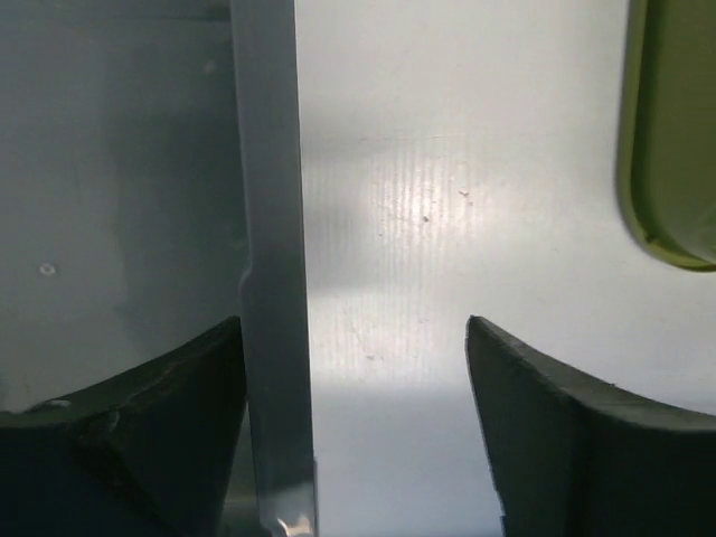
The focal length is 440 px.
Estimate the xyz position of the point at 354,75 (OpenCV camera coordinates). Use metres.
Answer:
(-0.002, -0.109, 0.240)

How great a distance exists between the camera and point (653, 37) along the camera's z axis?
24.8cm

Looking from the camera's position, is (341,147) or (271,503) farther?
(341,147)

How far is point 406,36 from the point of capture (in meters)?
0.24

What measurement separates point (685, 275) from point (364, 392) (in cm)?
23.6

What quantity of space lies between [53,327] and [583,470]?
287mm

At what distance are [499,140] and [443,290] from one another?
0.318ft

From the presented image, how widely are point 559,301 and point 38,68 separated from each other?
0.33m

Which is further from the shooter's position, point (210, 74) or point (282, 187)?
point (210, 74)

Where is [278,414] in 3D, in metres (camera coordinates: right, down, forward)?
(-0.021, 0.036, 0.112)

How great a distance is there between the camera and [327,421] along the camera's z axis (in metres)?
0.30

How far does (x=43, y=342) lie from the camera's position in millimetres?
259

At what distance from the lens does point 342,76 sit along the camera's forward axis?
0.786 feet

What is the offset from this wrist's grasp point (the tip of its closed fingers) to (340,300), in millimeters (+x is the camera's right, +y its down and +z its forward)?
(-11, -1, 126)

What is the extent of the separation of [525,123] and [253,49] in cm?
21.1

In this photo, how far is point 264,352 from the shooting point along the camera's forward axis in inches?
4.25

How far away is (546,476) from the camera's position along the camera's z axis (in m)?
0.08

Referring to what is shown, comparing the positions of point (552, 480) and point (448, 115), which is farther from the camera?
point (448, 115)

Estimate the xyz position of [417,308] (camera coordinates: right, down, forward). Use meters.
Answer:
(0.038, 0.023, 0.283)

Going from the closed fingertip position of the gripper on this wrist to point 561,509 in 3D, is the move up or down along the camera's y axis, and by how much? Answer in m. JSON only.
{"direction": "down", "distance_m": 0.024}

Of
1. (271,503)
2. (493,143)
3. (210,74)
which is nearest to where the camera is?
(271,503)

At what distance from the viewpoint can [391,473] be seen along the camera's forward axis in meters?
0.32

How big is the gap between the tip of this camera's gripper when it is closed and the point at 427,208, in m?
0.14

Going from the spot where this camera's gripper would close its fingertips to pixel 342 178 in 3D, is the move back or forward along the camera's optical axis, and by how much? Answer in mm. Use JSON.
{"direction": "forward", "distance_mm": 105}

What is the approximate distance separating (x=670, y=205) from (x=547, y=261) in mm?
74

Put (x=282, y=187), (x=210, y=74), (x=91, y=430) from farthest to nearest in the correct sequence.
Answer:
(x=210, y=74) > (x=282, y=187) > (x=91, y=430)

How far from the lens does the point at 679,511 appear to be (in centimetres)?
5.4
